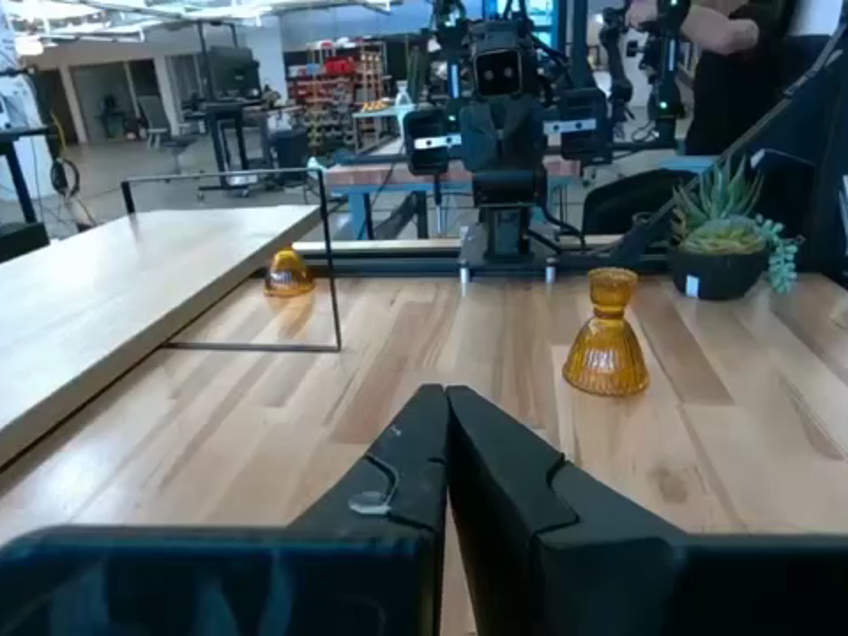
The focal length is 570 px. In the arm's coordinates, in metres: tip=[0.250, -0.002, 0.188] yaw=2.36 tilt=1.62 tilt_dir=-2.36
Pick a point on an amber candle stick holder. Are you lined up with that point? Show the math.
Amber candle stick holder: pixel (605, 370)
Where the gripper would land, going straight down: below the image
Gap right in the image ≈ 0.154 m
Gap up in the image ≈ 0.329 m
Image right, in the arm's axes = (cos(yaw), sin(yaw)) = (cos(2.36), sin(2.36)) = (-0.710, 0.704)
Image up, in the arm's axes = (-sin(yaw), cos(yaw)) = (-0.704, -0.710)
Move = gap right * image right + gap up * image up = 0.154 * (-0.710, 0.704) + 0.329 * (-0.704, -0.710) = (-0.341, -0.125) m
Target = tip + move = (0.250, -0.002) + (-0.341, -0.125) = (-0.091, -0.127) m
Distance to move = sqrt((-0.341)^2 + (-0.125)^2) = 0.363 m
Lined up (within 0.02 m)? 0.363 >= 0.02, so no
